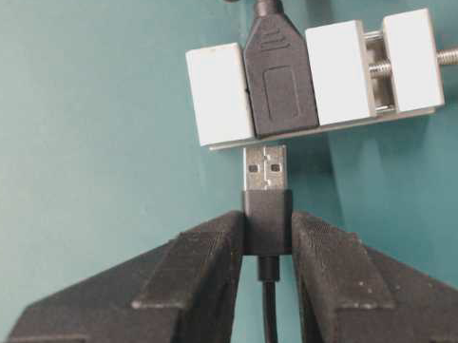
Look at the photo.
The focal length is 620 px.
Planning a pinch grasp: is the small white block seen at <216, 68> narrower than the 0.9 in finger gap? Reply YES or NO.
YES

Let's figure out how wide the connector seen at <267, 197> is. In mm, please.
11

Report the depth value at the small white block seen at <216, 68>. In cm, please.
14.9

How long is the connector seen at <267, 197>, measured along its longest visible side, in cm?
2.6

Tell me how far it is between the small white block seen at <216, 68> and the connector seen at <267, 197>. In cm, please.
3.4

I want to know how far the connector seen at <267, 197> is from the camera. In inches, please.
5.7

